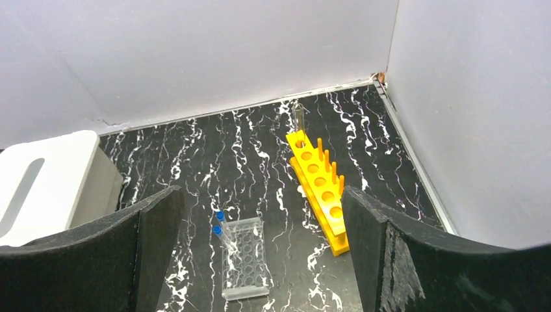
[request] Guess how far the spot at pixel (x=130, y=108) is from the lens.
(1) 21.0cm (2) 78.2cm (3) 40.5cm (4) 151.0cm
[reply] (2)
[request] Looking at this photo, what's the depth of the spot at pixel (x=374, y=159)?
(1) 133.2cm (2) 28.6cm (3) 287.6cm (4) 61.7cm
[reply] (4)
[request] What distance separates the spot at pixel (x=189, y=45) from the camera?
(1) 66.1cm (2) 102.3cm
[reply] (1)
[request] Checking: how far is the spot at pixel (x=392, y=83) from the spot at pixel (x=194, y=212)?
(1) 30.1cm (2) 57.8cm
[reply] (2)
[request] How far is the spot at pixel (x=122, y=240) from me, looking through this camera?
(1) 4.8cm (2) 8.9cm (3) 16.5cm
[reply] (2)
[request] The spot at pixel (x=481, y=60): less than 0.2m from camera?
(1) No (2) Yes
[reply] (1)
